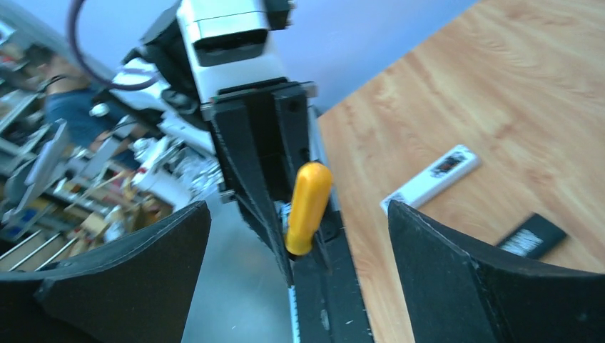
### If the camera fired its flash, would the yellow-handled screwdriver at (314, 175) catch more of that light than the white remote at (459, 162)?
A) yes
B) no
A

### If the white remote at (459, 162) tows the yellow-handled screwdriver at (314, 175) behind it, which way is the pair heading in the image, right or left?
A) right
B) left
A

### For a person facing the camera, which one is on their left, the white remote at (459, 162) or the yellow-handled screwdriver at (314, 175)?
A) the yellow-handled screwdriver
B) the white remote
B

